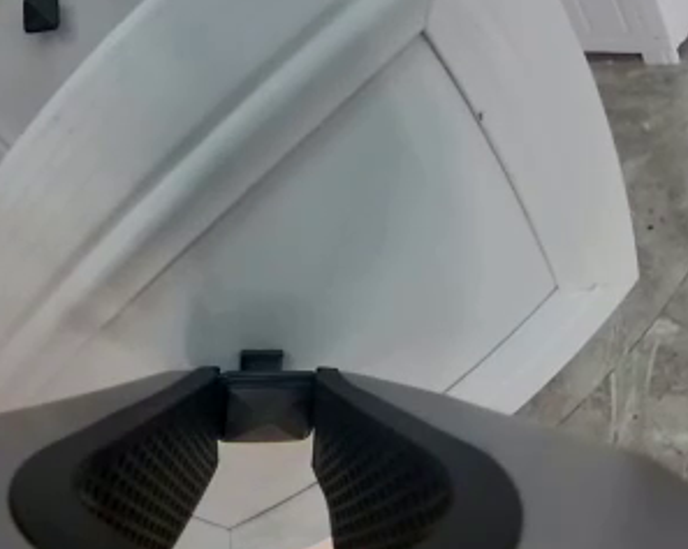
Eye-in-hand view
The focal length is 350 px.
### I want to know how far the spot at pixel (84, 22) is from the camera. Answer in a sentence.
The distance from the camera to the spot at pixel (84, 22) comes out to 17.1 centimeters.

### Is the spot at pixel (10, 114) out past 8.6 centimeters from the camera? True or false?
True

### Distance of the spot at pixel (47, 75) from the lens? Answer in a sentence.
The spot at pixel (47, 75) has a depth from the camera of 17.9 centimeters.

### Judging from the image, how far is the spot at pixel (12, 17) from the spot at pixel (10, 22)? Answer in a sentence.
Between the spot at pixel (12, 17) and the spot at pixel (10, 22), the distance is 0.4 centimeters.

